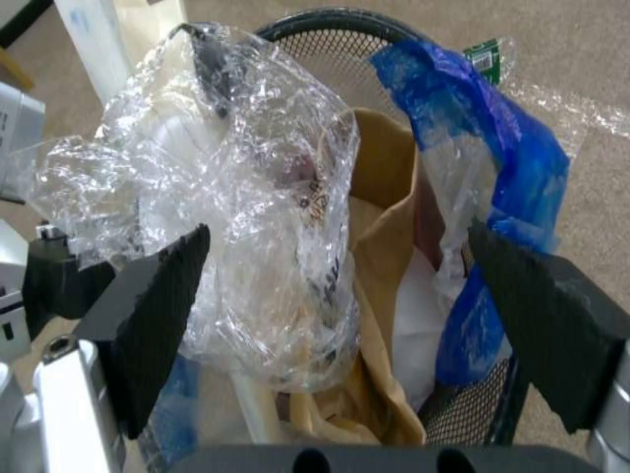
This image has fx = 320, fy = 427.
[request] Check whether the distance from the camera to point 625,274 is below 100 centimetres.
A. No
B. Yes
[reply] B
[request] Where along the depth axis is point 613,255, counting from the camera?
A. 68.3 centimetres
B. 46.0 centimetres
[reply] B
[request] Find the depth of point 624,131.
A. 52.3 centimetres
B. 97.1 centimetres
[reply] A
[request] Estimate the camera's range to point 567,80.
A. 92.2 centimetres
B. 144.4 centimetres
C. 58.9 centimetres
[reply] C
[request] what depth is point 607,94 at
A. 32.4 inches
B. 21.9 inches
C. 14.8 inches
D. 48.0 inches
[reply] B
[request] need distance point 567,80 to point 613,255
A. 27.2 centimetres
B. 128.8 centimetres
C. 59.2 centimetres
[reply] A
